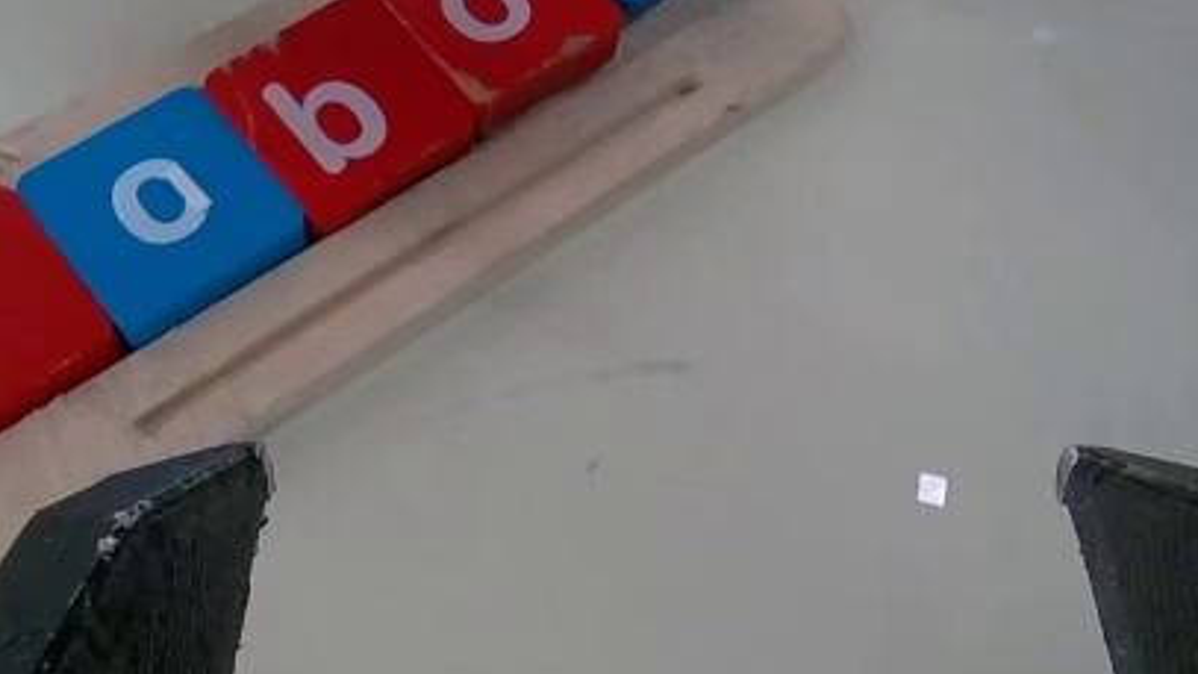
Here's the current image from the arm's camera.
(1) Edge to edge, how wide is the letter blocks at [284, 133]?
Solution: around 3.0 cm
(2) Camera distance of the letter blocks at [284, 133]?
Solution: around 16.7 cm
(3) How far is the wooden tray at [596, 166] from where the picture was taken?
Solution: around 18.2 cm
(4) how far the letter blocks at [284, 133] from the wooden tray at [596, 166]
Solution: around 4.8 cm
